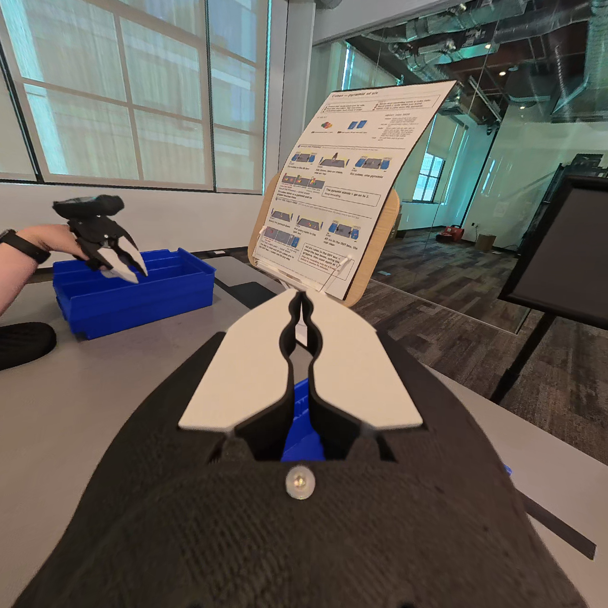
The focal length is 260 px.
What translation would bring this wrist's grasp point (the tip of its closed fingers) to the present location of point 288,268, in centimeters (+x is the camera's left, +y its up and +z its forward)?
(3.3, 7.0, 40.6)

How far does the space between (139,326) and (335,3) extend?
146.68 inches

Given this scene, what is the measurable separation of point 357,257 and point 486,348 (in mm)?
2096

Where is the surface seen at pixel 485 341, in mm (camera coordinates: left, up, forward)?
(-1510, -309, 2117)

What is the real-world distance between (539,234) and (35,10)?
3.342 metres

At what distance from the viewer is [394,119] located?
1.550 ft

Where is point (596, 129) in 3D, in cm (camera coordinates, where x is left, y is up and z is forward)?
(-501.3, 298.0, 436.8)

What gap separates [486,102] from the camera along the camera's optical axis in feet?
16.270

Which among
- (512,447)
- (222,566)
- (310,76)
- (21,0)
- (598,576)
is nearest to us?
(222,566)

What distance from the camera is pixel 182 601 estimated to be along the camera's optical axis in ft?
0.122

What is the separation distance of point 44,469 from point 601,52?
6.004 m

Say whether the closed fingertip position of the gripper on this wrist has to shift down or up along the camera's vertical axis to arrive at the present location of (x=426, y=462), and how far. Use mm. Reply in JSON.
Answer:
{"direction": "down", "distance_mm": 42}

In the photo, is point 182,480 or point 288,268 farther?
point 288,268

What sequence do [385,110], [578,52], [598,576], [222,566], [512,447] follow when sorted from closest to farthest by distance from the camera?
[222,566], [598,576], [512,447], [385,110], [578,52]

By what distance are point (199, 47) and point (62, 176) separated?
1794 millimetres

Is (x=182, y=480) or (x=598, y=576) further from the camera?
(x=598, y=576)

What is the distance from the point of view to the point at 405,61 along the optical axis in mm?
3677

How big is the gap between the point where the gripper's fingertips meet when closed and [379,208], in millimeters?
358

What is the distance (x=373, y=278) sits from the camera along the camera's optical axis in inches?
127.62

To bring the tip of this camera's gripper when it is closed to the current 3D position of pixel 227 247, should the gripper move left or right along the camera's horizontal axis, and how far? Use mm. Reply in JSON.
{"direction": "left", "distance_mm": 1041}

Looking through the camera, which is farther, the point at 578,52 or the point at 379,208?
the point at 578,52

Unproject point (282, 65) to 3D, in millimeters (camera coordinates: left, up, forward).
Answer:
(256, 2858, 3056)

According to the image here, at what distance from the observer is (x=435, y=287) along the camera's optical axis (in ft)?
10.522

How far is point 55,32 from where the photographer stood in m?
1.902

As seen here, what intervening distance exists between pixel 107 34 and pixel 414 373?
340.4cm

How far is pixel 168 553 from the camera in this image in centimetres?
4.2

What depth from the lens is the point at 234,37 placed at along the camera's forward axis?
2681 millimetres
